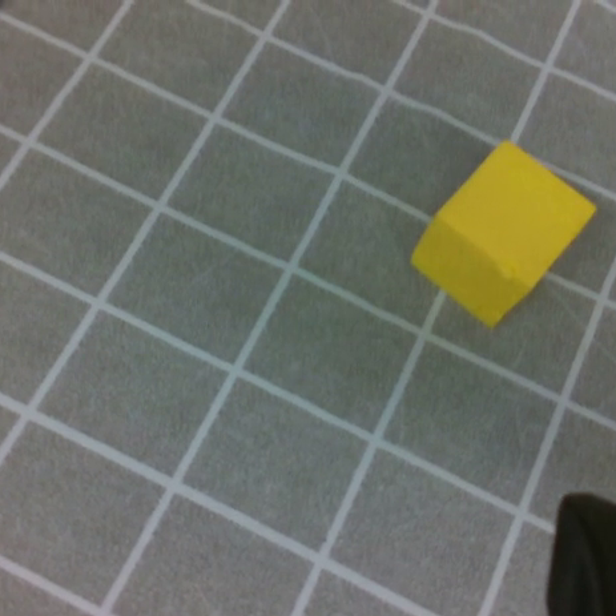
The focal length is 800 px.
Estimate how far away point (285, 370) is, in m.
0.250
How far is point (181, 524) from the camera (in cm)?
23.2
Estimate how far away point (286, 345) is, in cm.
25.3
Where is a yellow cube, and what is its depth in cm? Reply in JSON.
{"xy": [500, 232], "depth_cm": 23.3}
